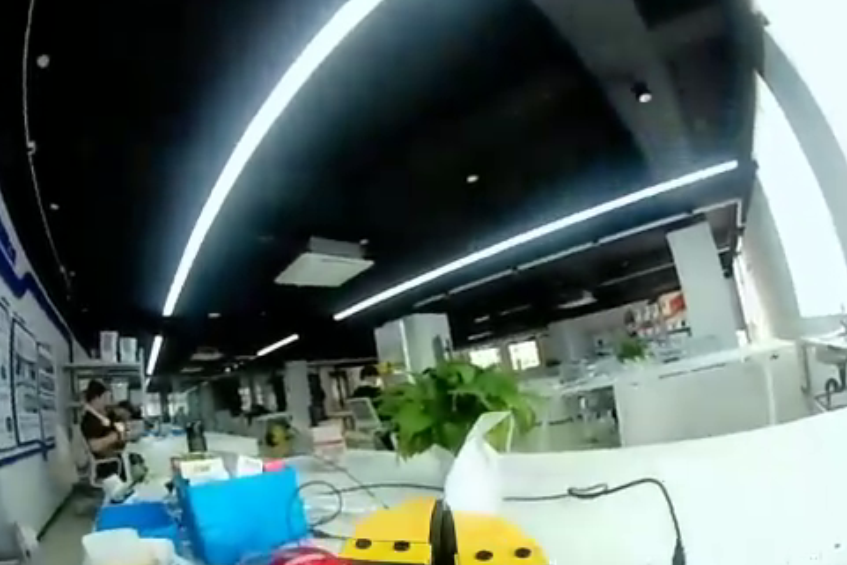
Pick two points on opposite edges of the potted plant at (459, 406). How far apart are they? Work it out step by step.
Actual span ≈ 33.0 cm
Edges: (381, 414), (530, 400)
Span in pixels = √((530 - 381)² + (414 - 400)²) = 150 px
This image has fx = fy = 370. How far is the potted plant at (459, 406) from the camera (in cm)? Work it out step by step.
Depth = focal length · actual span / span in pixels = 370 · 33.0 / 150 = 81.4 cm
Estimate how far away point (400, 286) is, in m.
4.68
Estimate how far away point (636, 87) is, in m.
2.08
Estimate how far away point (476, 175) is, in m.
3.06
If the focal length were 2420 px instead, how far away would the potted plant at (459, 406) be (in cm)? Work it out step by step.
Depth = focal length · actual span / span in pixels = 2420 · 33.0 / 150 = 532.4 cm
